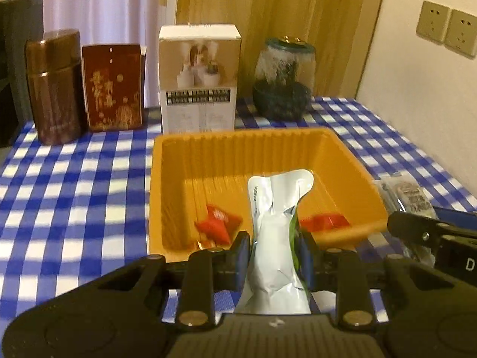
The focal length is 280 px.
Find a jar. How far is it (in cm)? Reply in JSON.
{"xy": [283, 80], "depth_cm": 52.5}
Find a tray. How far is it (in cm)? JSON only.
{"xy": [359, 176], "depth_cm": 36.9}
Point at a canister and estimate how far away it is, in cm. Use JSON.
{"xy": [54, 86], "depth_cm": 34.5}
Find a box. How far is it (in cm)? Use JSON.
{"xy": [199, 78], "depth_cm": 43.5}
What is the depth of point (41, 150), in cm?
37.6
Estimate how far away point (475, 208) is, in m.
0.45
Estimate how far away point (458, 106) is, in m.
0.49
